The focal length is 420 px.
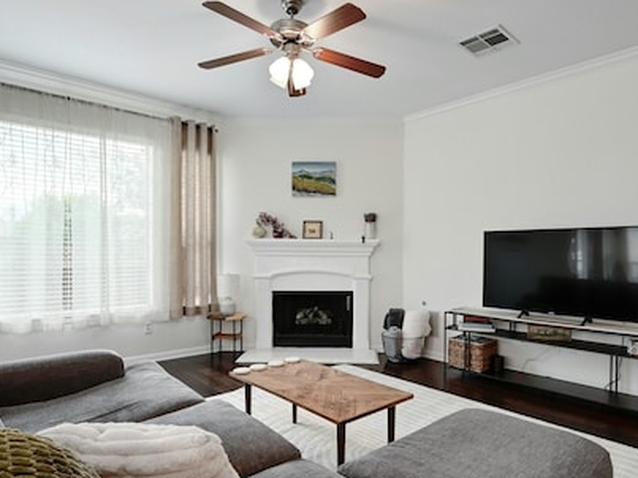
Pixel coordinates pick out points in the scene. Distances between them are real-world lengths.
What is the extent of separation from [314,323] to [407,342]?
123cm

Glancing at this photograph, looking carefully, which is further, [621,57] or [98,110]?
[98,110]

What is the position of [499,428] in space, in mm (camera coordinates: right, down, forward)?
(749, 782, 1687)

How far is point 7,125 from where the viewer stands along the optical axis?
12.6 feet

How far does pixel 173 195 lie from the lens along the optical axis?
4691 millimetres

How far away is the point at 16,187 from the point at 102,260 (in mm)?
939

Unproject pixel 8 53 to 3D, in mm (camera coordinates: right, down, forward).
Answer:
(-2510, -1511, 3599)

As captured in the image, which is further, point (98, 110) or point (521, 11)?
point (98, 110)

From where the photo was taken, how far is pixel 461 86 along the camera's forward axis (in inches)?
158

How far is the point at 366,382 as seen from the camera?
2.55 metres

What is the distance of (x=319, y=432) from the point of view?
9.07ft

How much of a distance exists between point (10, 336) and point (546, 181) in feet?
16.3

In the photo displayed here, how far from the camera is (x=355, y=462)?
153cm

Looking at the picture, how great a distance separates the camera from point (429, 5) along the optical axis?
2690mm

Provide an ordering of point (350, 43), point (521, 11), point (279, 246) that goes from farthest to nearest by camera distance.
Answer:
point (279, 246), point (350, 43), point (521, 11)

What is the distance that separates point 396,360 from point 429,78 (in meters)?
2.87

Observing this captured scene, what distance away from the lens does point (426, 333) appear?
14.8ft

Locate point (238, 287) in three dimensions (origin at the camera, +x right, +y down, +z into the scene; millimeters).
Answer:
(-937, 575, 5039)

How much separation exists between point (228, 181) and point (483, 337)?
3331mm

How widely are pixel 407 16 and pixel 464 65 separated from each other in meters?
0.98

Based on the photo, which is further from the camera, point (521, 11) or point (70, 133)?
point (70, 133)

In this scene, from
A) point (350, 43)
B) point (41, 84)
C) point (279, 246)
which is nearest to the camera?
point (350, 43)

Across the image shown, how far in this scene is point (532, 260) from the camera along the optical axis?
3.61 meters
